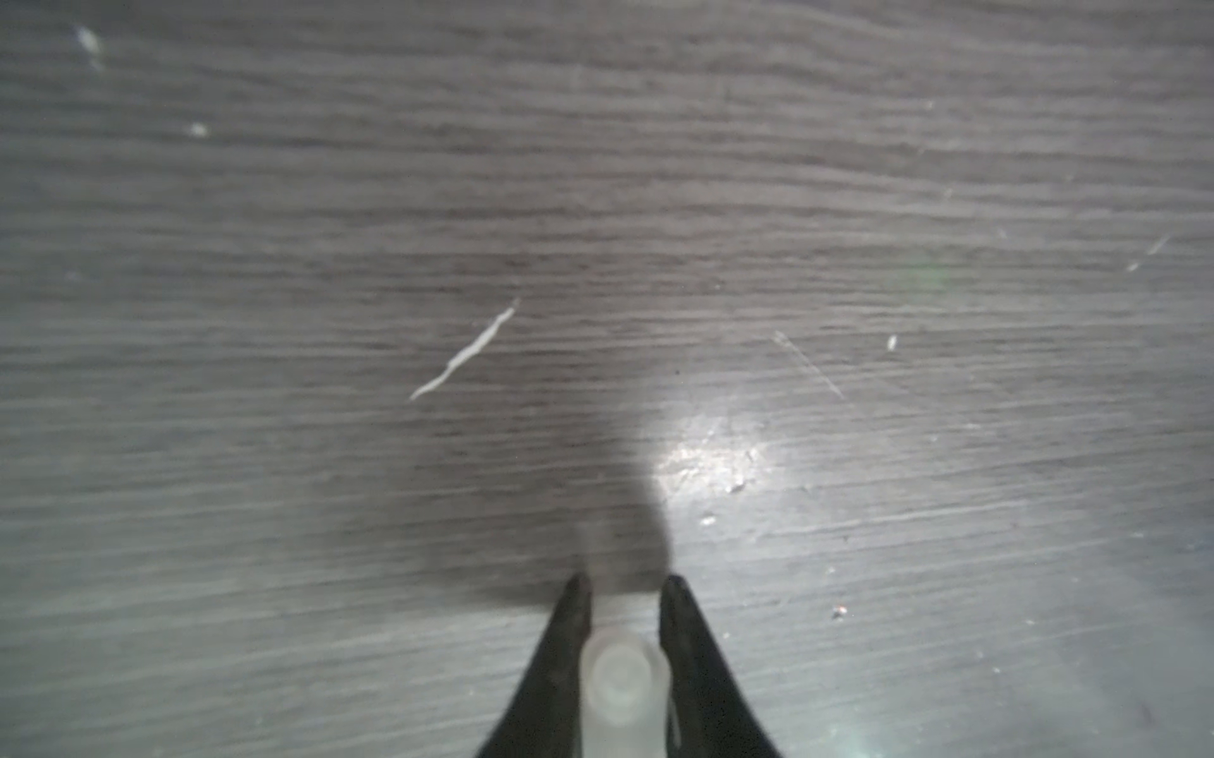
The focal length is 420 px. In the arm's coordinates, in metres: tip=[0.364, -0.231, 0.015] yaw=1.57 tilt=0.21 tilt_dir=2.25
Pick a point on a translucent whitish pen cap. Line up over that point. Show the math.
Translucent whitish pen cap: at (626, 669)
Going straight down, the gripper lands at: (618, 606)
Offset right in the picture ≈ -0.002 m
Offset up in the picture ≈ 0.005 m, ignoring height (the point only appears below the landing spot because of the viewpoint)
Picture right, in the arm's axes = (cos(yaw), sin(yaw)) = (cos(1.57), sin(1.57)) = (0.001, 1.000)
Picture up, in the arm's axes = (-sin(yaw), cos(yaw)) = (-1.000, 0.001)
Move = offset right × picture right + offset up × picture up = -0.002 × (0.001, 1.000) + 0.005 × (-1.000, 0.001) = (-0.005, -0.002) m
New position = tip + move = (0.364, -0.231) + (-0.005, -0.002) = (0.359, -0.233) m
Distance to move = √((-0.005)² + (-0.002)²) = 0.005 m
Lined up to begin with (within 0.02 m)? 0.005 < 0.02, so yes
